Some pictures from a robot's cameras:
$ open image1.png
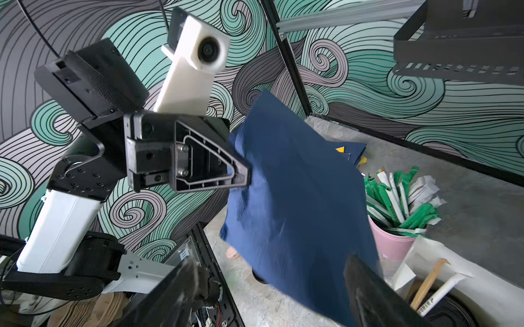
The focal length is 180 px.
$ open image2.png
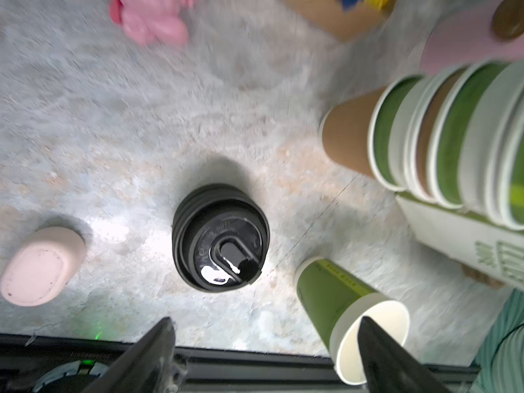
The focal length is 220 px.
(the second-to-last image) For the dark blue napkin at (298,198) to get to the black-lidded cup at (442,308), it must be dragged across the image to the right.
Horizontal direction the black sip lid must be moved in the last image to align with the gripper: right.
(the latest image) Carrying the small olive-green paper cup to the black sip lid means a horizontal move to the left in the frame.
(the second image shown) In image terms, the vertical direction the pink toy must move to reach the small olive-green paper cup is down.
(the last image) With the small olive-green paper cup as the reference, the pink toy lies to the left in the picture.
